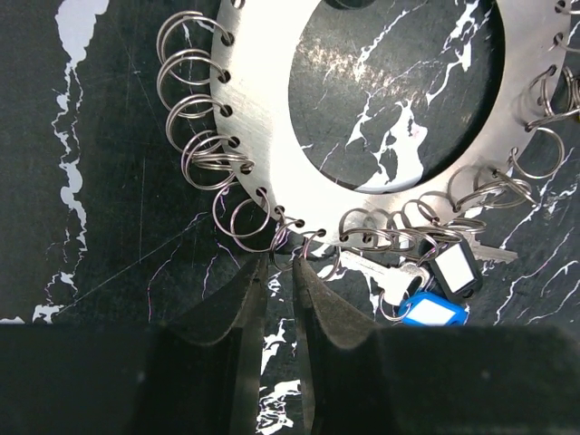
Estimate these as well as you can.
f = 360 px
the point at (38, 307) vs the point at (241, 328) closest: point at (241, 328)
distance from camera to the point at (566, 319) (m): 0.224
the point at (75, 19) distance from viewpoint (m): 0.109
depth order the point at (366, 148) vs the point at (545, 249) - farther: point at (545, 249)
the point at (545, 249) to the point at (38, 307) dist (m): 0.252
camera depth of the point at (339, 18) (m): 0.123
